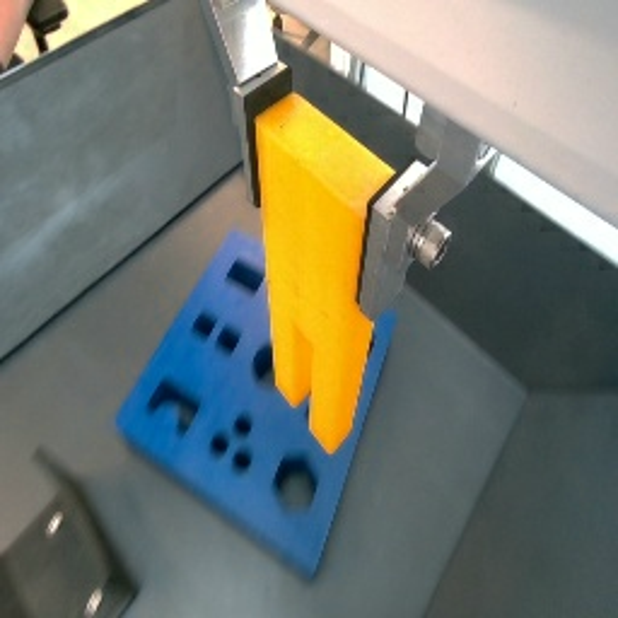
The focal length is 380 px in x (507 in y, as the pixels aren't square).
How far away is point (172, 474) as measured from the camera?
0.371 meters

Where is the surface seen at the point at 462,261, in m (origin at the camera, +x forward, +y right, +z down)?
(0.452, 0.193, -0.043)

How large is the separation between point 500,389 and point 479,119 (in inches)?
17.70

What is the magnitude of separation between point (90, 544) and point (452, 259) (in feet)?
1.441

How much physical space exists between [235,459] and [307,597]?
12.1cm

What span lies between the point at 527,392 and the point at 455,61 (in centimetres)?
46.7

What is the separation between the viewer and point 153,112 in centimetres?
54.8

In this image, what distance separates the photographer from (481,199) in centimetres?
41.1

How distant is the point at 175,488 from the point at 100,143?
362 millimetres

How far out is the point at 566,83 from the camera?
0.058m

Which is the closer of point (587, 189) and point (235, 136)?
point (587, 189)

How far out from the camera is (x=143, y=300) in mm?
504

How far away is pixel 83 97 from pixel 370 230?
0.539 meters

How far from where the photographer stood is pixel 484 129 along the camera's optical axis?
70 millimetres

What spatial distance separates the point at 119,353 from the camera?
47.0 centimetres

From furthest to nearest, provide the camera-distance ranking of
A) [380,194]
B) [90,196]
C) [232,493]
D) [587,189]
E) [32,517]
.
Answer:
1. [90,196]
2. [32,517]
3. [232,493]
4. [380,194]
5. [587,189]

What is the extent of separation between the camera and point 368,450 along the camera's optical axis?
0.422 metres

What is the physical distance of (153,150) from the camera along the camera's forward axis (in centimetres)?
54.7

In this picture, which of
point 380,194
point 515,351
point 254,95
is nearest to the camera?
point 380,194

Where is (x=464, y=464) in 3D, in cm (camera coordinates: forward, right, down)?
(41.6, 18.0, 13.0)

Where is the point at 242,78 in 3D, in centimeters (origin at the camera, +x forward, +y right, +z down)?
(12.8, -2.0, -5.9)

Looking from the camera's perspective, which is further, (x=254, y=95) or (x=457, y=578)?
(x=457, y=578)
